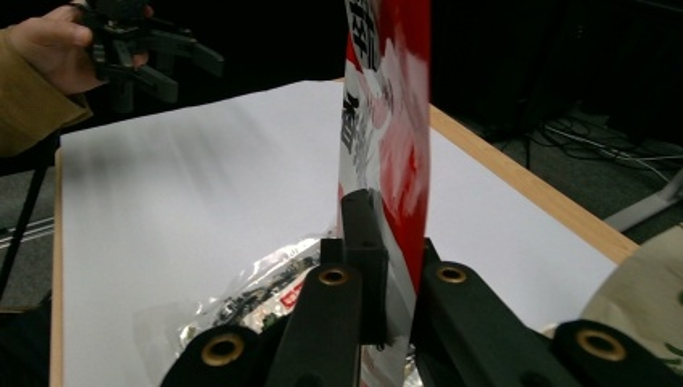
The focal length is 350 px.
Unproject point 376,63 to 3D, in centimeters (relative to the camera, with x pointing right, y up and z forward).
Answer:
(0.8, 3.0, 8.1)

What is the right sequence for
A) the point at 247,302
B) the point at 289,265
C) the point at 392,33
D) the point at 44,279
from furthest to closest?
the point at 44,279
the point at 289,265
the point at 247,302
the point at 392,33

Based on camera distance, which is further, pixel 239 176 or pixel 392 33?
pixel 239 176

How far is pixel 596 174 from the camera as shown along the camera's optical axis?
5.112 feet

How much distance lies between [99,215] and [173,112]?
0.227 m

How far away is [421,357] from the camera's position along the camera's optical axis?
0.250 feet

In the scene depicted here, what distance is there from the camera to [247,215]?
16.05 inches

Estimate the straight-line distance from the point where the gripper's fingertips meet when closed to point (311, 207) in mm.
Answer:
311

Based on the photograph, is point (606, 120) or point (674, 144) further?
point (606, 120)

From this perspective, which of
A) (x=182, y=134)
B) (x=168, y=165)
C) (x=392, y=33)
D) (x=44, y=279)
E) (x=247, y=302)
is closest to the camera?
(x=392, y=33)

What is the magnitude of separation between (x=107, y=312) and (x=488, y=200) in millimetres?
428

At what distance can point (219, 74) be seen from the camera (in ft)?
1.399

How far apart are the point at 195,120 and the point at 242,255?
287mm

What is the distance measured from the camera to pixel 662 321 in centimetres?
20.7

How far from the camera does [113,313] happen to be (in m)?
0.316

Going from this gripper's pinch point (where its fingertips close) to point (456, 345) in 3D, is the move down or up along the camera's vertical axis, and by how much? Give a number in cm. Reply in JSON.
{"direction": "down", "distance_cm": 1.9}

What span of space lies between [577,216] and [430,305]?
0.464m

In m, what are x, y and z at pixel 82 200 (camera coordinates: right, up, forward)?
(-0.309, -0.009, 0.416)

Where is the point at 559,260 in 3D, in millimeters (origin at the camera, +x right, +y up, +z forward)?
(235, -72, 374)

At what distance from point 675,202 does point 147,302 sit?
1.864 metres

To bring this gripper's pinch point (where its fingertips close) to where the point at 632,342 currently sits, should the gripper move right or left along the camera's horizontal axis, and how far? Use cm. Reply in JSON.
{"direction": "right", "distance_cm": 3.7}

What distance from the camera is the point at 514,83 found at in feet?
4.912

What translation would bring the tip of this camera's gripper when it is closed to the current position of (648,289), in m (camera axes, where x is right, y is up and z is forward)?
(0.175, -0.051, 0.096)

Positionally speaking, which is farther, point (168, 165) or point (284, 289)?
point (168, 165)

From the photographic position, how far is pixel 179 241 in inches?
14.85

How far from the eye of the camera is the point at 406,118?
0.210ft

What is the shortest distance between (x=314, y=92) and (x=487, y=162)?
317 millimetres
